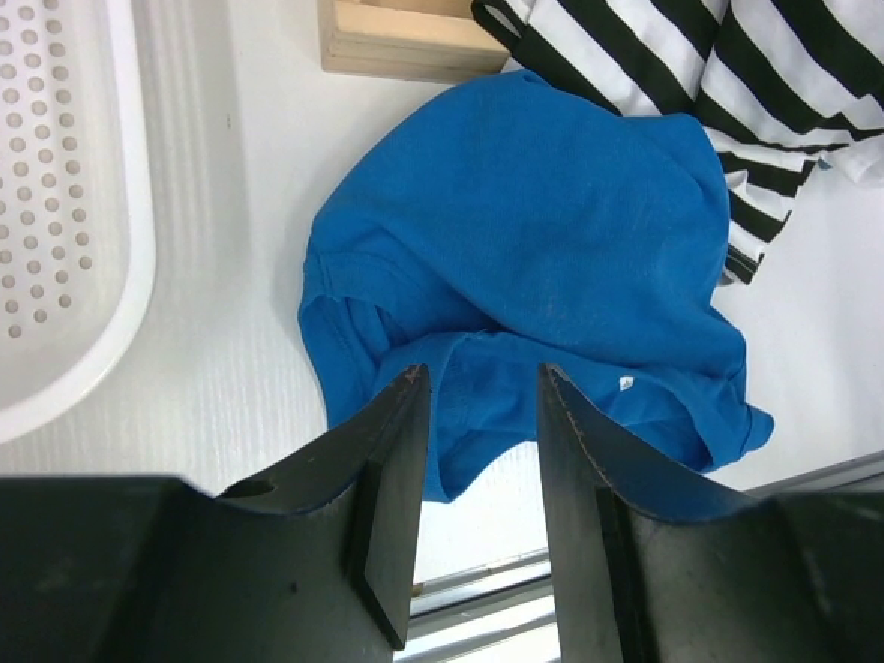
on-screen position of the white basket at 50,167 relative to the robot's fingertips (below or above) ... Above.
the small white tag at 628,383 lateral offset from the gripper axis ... 93 millimeters to the right.
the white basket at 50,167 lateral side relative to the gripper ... Left.
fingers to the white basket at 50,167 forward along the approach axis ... 152 millimeters.
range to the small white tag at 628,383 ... 371 millimeters.
